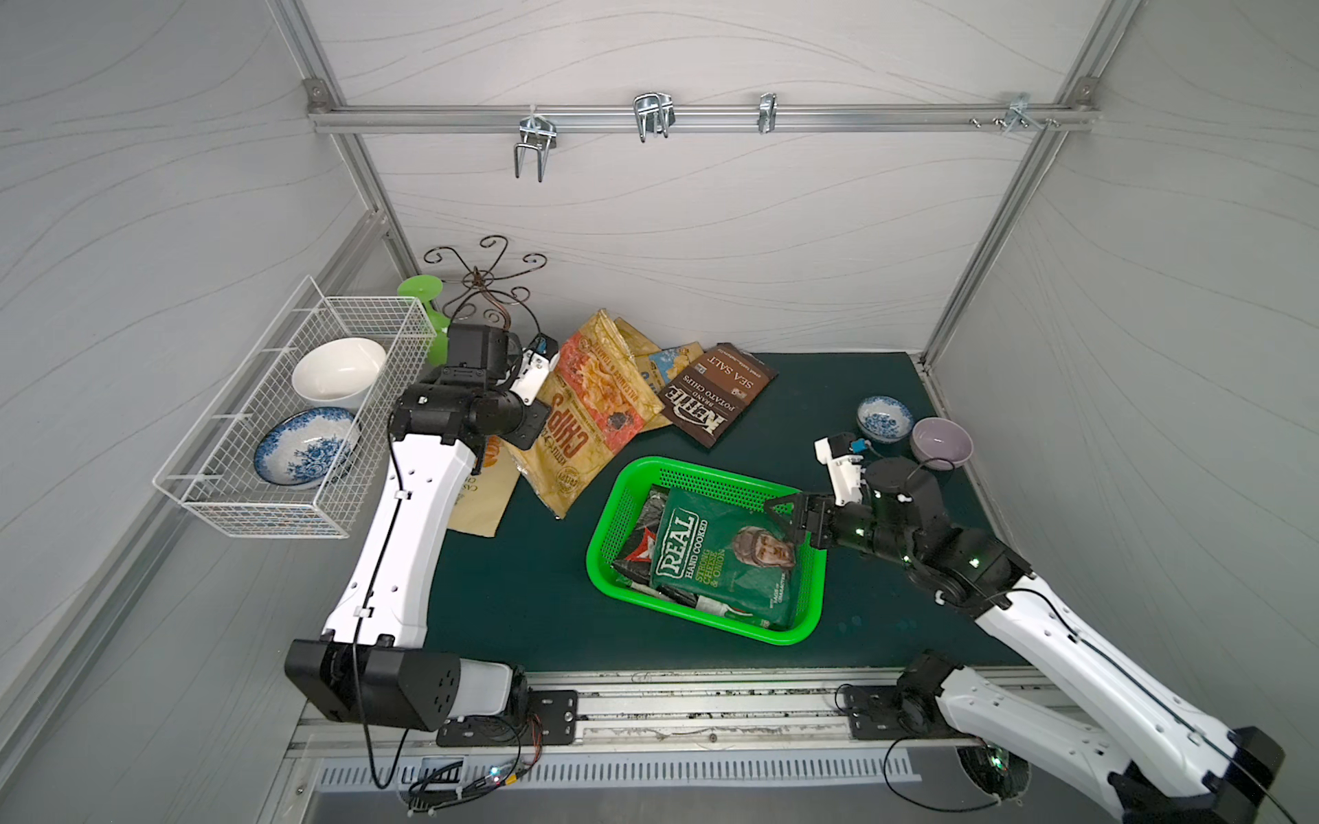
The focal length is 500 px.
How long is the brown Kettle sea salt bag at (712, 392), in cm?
27.9
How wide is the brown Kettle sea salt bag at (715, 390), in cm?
17.5
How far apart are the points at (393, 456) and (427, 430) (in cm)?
3.9
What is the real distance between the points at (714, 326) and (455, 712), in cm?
92.6
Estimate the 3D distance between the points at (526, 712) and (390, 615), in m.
0.439
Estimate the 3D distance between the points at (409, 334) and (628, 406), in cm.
36.9
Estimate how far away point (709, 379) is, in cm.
117.3
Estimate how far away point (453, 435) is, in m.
0.470
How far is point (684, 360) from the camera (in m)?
1.209
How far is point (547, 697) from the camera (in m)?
0.765
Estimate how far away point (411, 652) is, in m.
0.387
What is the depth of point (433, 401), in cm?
48.5
